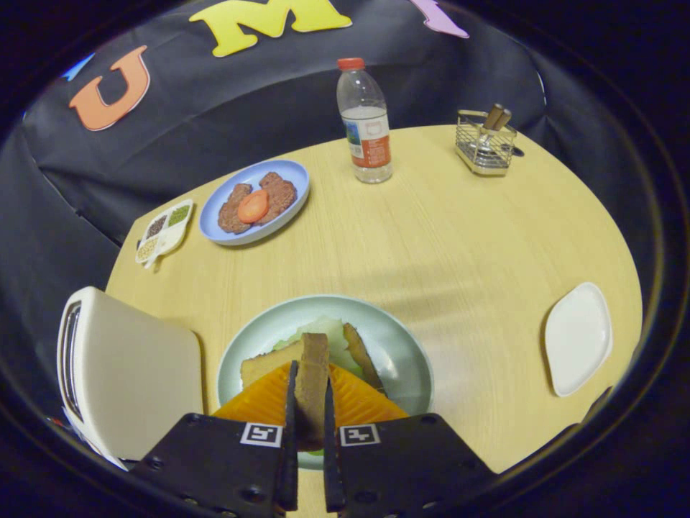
Depth estimate for point (262, 389), please.

94 mm.

What's the depth of point (370, 416) in this frame?

Depth: 75 mm.

Is point (381, 163) nearer to the camera than point (424, 151), or the other way round?

Closer: point (381, 163)

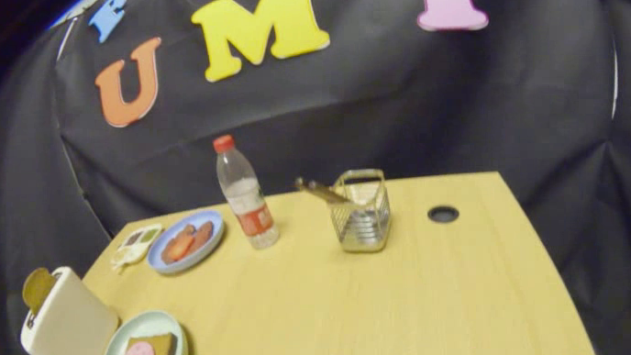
Depth estimate for point (469, 256), please.

358 mm.

What's the depth of point (437, 278) in this frame?

Depth: 341 mm.

Is point (518, 38) nearer to the camera than point (204, 113), or the other way round?

Closer: point (518, 38)

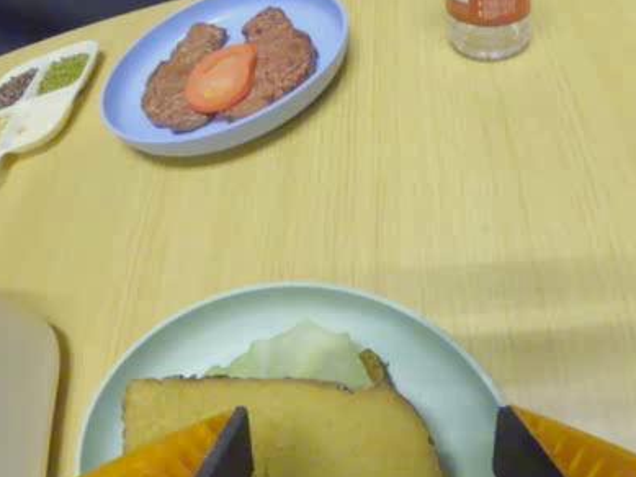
Depth estimate for point (396, 154), please.

318 mm.

What's the depth of point (66, 343) in this frame?

Depth: 303 mm.

Is point (419, 471) nearer to the camera than point (349, 46), or the other way round?

Closer: point (419, 471)

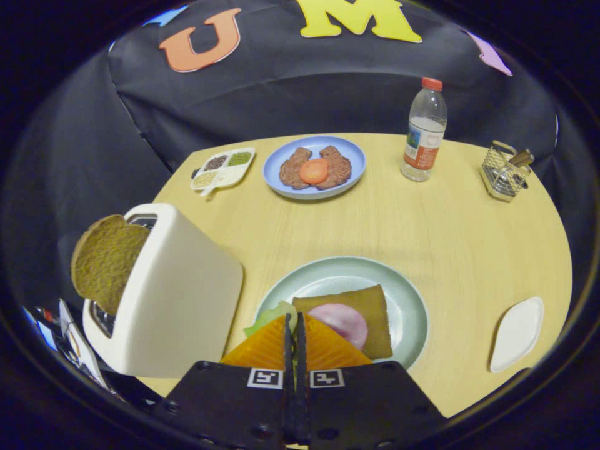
Depth estimate for point (284, 99), please.

510 mm.

What's the depth of point (429, 142) in this frame?

Depth: 253 mm.

Is point (169, 174) nearer to the camera than point (330, 152), or the other way round?

Closer: point (330, 152)

